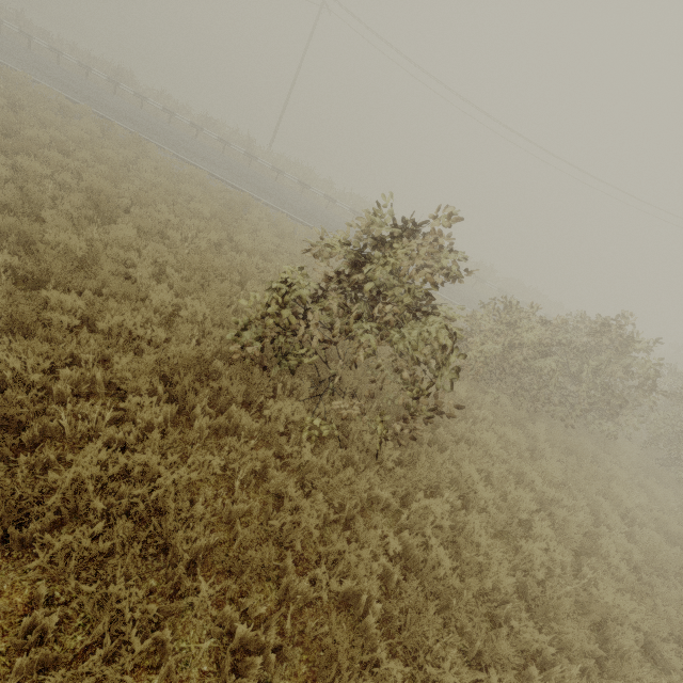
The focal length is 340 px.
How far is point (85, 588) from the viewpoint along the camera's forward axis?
259 cm

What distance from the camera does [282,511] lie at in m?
4.23

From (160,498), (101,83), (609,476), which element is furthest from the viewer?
(101,83)

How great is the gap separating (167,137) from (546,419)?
22.3 meters

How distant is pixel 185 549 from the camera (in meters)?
3.13

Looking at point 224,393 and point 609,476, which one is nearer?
point 224,393

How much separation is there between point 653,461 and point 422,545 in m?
10.9

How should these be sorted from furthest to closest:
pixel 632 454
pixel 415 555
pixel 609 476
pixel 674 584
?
pixel 632 454, pixel 609 476, pixel 674 584, pixel 415 555

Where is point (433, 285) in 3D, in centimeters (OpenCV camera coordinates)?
(129, -78, 478)

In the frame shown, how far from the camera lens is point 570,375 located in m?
10.7

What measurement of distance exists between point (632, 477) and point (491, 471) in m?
5.71

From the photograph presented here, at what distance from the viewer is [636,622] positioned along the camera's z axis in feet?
17.5

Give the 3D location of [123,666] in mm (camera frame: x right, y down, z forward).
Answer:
(-1610, 2397, 2520)

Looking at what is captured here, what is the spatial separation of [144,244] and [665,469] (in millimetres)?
17191

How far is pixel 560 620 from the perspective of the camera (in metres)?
4.55

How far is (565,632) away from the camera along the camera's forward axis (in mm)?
4461

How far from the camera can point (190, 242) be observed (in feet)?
31.0

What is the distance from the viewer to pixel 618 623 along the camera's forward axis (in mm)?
5125

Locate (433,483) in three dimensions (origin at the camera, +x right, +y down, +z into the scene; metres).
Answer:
(1.53, 2.36, 5.65)

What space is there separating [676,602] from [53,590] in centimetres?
918

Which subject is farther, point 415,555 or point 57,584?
point 415,555

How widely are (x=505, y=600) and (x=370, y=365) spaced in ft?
12.2

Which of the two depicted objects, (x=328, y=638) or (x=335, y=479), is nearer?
(x=328, y=638)
